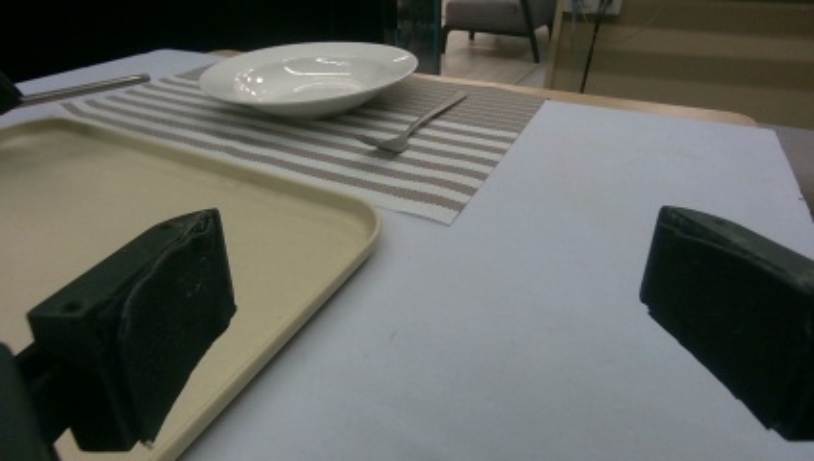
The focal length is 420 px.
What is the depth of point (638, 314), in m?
0.189
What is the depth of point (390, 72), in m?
0.426
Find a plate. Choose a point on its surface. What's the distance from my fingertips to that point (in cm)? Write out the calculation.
Where the fingertips would meet: at (439, 254), depth ≈ 11.2 cm
Plate: at (308, 77), depth ≈ 47.3 cm
Ahead = object depth - fingertip depth = 47.3 - 11.2 = 36.1 cm
Right of the fingertips ≈ -12.0 cm
Down from the fingertips ≈ -17.9 cm
Straight-line distance = √(ahead² + right² + down²) = √(36.1² + (-12.0)² + (-17.9)²) = 42.0 cm
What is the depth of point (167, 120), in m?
0.405
